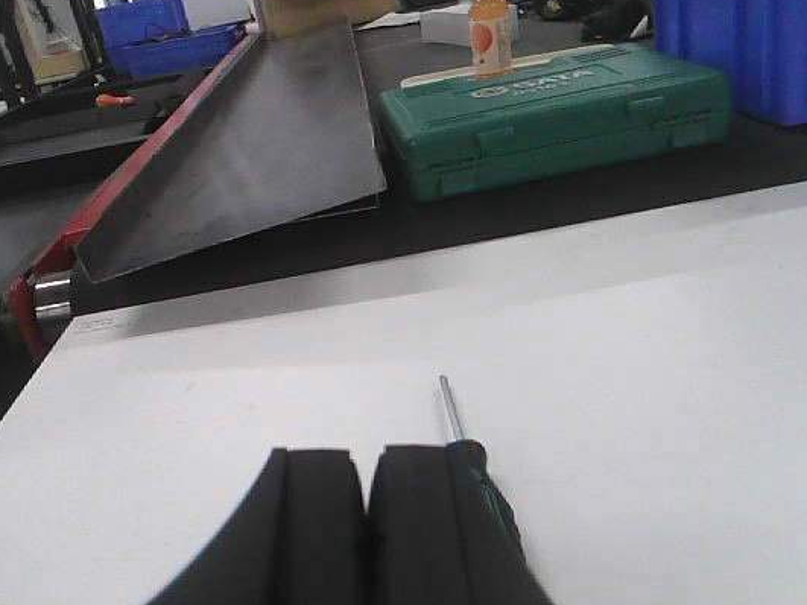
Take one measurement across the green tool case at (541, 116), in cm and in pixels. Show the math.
Real size ≈ 34.0 cm
Endpoints: (394, 147), (727, 79)
Apparent size = sqrt((727 - 394)^2 + (147 - 79)^2) = 340 px
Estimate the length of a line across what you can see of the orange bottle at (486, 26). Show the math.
Real size ≈ 6.2 cm
Endpoints: (470, 27), (509, 26)
Apparent size = sqrt((509 - 470)^2 + (27 - 26)^2) = 39 px
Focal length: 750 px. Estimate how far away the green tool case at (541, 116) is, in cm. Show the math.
Distance from the camera = focal length * real size / apparent size = 750 * 34.0 / 340 = 75.0 cm
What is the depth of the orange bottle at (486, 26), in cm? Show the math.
Distance from the camera = focal length * real size / apparent size = 750 * 6.2 / 39 = 119.2 cm
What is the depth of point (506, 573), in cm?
8.6
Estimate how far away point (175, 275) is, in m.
0.80
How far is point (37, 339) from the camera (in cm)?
79.9
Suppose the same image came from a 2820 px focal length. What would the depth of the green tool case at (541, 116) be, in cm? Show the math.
Distance from the camera = focal length * real size / apparent size = 2820 * 34.0 / 340 = 282.0 cm
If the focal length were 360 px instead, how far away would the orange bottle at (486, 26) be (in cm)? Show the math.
Distance from the camera = focal length * real size / apparent size = 360 * 6.2 / 39 = 57.2 cm
